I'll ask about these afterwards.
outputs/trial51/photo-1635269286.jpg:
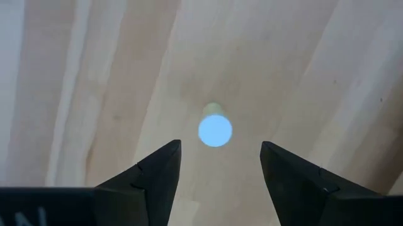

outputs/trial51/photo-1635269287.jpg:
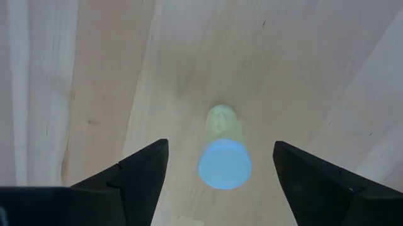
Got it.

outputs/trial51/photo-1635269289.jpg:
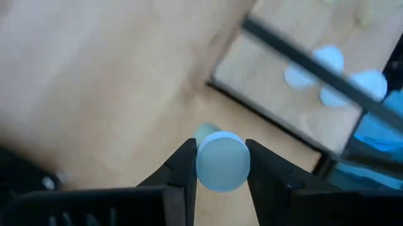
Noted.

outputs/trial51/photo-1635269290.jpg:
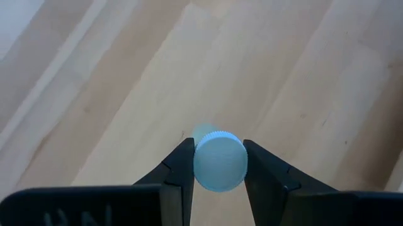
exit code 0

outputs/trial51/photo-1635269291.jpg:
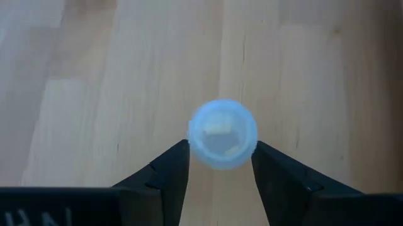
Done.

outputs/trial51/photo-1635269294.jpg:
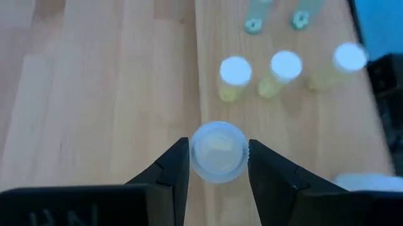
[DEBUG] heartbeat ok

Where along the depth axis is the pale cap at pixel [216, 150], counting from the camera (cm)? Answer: Its depth is about 10.2cm.
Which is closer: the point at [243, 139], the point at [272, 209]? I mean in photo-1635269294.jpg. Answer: Looks like the point at [272, 209].
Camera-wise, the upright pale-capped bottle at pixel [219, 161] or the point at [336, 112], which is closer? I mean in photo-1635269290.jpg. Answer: The upright pale-capped bottle at pixel [219, 161] is closest.
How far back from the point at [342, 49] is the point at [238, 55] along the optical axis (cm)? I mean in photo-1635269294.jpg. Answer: My estimate is 6.9cm.
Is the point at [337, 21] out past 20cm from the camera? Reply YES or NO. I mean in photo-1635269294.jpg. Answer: YES
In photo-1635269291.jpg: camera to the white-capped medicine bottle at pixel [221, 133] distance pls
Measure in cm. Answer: I'd estimate 10.0cm.
